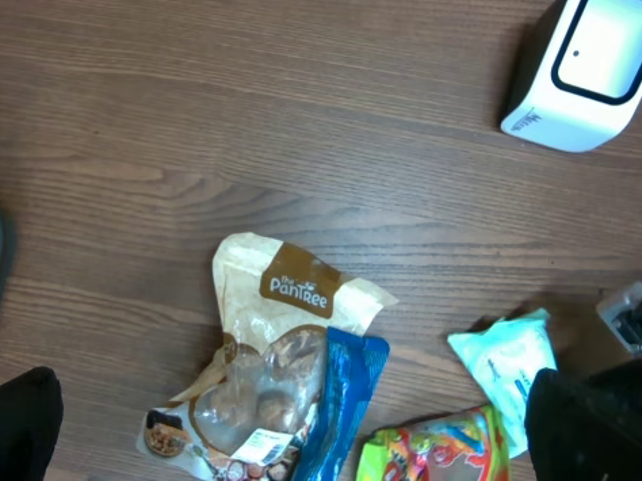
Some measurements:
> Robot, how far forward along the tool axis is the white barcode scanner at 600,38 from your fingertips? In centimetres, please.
31.7
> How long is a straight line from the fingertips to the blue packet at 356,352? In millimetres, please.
296
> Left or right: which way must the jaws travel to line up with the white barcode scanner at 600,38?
right
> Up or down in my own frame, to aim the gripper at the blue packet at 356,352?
down
